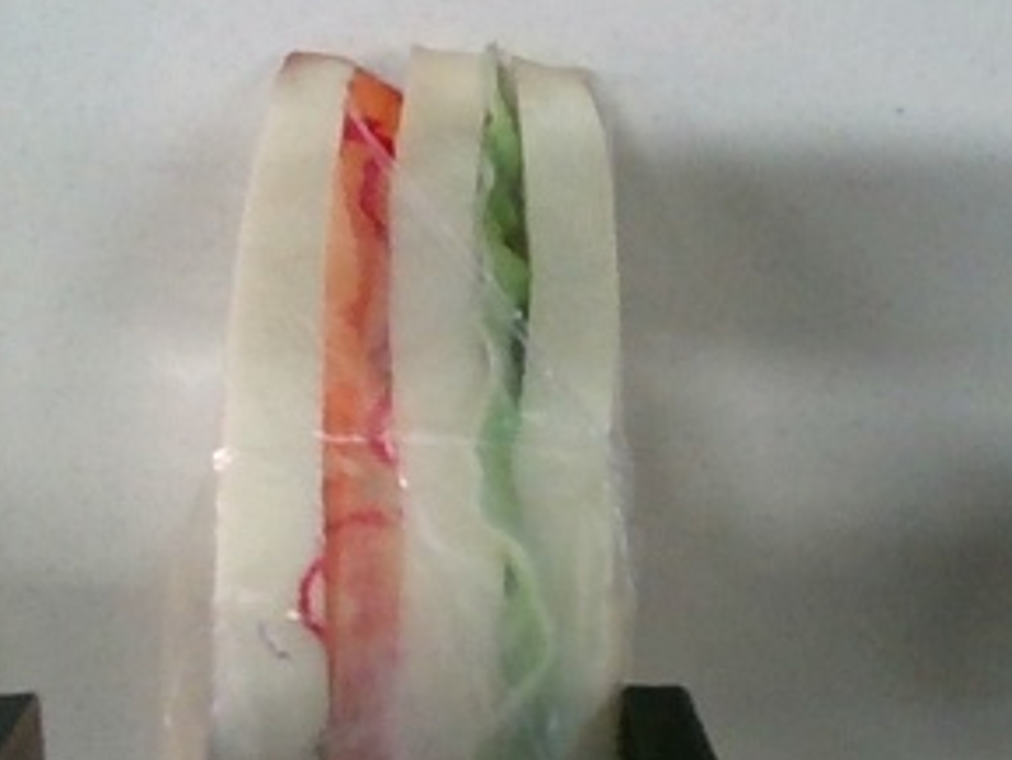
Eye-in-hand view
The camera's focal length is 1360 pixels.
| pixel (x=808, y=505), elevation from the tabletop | 0 mm |
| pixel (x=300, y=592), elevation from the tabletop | 77 mm |
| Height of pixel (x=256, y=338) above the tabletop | 54 mm |
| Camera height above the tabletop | 205 mm |
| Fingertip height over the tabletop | 58 mm |
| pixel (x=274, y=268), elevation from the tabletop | 45 mm |
